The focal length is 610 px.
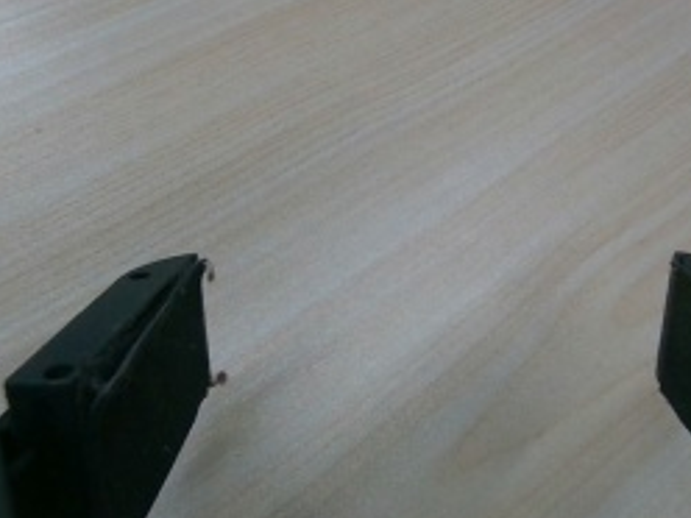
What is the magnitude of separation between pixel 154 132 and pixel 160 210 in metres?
0.023

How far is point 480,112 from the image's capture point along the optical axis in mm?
158

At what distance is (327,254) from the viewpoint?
13.5cm

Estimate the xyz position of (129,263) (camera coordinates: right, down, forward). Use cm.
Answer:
(-4.5, 0.1, 13.1)

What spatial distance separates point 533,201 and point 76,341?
4.29 inches

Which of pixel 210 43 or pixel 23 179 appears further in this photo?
pixel 210 43

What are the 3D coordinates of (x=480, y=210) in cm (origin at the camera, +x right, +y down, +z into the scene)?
(3.3, -1.2, 14.3)

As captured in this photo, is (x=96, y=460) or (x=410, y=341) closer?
(x=96, y=460)

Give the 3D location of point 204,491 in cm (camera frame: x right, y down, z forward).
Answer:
(-2.5, 4.1, 11.0)

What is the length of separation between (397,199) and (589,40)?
3.36 inches

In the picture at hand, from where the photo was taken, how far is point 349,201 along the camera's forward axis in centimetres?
14.2

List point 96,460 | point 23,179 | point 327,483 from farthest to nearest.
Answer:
point 23,179 → point 327,483 → point 96,460

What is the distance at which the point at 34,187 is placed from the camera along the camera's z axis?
13.9 centimetres

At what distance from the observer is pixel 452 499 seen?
11.1 centimetres

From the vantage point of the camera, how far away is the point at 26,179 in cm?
14.0

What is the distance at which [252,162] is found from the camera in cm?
14.6

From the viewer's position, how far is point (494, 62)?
0.550 ft

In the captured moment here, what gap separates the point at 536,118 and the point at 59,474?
137mm

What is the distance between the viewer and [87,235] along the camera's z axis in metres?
0.134

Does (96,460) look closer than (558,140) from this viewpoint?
Yes

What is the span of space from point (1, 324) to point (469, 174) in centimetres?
10.7

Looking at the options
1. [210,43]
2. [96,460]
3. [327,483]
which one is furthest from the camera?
[210,43]
